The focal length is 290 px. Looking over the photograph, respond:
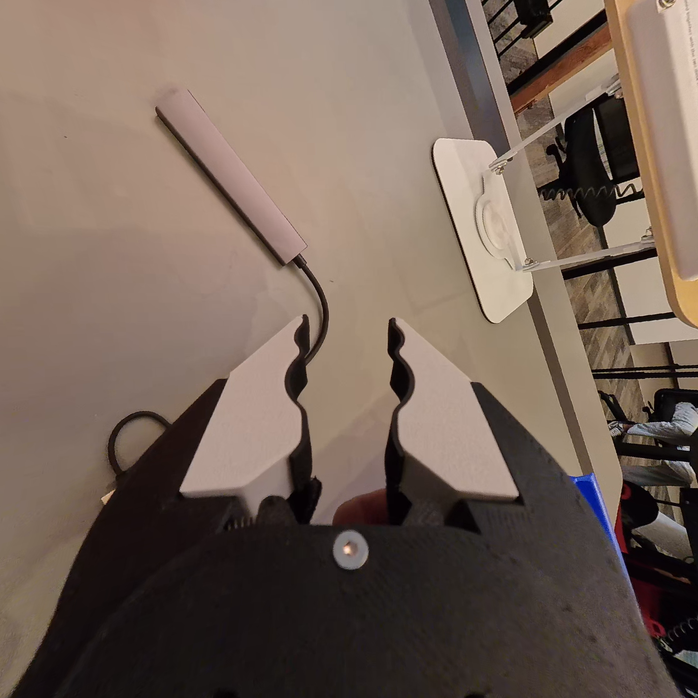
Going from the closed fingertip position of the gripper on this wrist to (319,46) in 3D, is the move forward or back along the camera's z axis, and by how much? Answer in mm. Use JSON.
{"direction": "forward", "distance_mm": 91}

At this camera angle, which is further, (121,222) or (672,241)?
(672,241)

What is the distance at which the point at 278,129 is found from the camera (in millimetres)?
210

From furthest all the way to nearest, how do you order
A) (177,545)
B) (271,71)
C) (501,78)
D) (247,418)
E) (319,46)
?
(501,78), (319,46), (271,71), (247,418), (177,545)

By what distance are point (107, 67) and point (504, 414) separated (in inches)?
9.66

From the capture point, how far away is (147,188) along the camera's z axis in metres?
0.156

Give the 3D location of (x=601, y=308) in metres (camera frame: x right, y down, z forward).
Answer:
(2.857, -0.459, 3.318)

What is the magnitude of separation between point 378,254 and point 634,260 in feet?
6.339

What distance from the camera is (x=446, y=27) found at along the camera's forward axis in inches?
15.03

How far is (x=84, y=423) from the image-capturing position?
5.17 inches

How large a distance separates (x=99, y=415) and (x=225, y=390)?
0.304ft

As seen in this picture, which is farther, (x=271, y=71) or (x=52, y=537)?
(x=271, y=71)

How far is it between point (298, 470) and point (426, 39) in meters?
0.493

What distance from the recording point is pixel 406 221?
0.942 feet

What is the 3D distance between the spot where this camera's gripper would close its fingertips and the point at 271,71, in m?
0.203

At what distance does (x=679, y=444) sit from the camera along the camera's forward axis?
82.75 inches

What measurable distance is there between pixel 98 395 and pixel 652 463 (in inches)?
178.12

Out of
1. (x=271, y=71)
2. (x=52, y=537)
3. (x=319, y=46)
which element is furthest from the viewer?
(x=319, y=46)

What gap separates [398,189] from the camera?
28.5 cm

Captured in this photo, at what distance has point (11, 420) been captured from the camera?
118 millimetres

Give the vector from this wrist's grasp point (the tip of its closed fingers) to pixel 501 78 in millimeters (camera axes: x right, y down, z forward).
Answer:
(246, -424, 323)

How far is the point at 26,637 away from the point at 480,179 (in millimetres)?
522

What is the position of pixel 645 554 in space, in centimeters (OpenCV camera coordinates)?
(224.9, 155.7, 222.2)

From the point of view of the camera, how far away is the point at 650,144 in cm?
23.6

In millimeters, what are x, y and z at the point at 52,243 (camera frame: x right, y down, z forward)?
(-133, -47, 132)

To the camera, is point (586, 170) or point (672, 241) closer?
point (672, 241)

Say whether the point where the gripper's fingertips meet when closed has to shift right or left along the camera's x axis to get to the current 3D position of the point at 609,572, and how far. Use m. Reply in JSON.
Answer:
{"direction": "right", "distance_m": 0.045}
